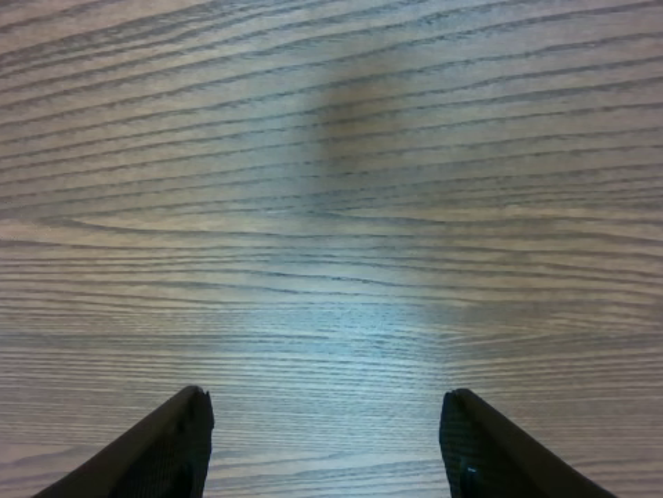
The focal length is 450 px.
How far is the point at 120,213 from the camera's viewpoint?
231 mm

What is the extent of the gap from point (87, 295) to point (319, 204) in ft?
0.475

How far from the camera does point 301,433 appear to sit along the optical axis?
0.284 metres

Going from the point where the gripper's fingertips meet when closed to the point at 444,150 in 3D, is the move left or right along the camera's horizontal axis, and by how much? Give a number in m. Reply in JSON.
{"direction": "right", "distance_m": 0.054}

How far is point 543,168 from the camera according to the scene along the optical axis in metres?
0.209

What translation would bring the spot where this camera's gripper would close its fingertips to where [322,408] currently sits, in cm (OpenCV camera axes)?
(-0.4, 6.3, 17.9)

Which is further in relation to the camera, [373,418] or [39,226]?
[373,418]

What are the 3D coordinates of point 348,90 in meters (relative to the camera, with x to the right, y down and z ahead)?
(0.008, -0.071, 0.200)

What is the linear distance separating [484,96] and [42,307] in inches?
10.41

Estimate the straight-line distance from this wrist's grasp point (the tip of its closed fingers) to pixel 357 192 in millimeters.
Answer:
139

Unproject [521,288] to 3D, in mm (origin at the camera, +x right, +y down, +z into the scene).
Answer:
(99, 20, 234)

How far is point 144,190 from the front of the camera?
0.225 metres

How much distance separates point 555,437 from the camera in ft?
0.892

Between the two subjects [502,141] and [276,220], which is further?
[276,220]

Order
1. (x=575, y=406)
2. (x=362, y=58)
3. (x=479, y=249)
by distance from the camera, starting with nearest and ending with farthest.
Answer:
1. (x=362, y=58)
2. (x=479, y=249)
3. (x=575, y=406)

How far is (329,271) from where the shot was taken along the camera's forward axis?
0.778ft

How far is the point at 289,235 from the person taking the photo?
23.0cm

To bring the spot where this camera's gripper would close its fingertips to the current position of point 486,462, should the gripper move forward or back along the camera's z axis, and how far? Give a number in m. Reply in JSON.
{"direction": "back", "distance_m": 0.023}

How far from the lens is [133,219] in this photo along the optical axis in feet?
0.760

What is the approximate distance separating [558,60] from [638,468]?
0.251 m

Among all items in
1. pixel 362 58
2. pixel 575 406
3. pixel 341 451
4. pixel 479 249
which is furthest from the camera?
pixel 341 451

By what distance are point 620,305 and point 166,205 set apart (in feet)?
0.791

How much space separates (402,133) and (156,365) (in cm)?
19.6

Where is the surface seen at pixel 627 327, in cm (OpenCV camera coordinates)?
(15.8, 4.1, 23.9)

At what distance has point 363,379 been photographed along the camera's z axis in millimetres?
264

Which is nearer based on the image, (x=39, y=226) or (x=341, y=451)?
(x=39, y=226)

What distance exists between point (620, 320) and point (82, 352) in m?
0.307
